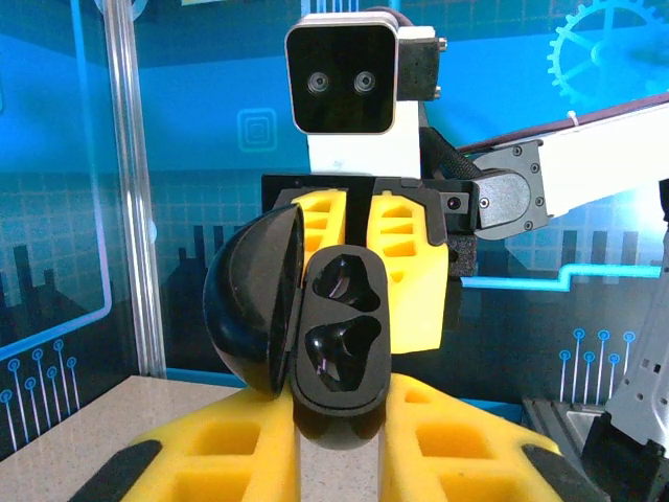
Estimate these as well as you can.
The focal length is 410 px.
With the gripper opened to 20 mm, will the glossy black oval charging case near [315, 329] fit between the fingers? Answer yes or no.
no

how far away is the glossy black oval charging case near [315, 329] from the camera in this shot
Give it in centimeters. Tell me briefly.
From the lens, the glossy black oval charging case near [315, 329] is about 8.5 cm away.

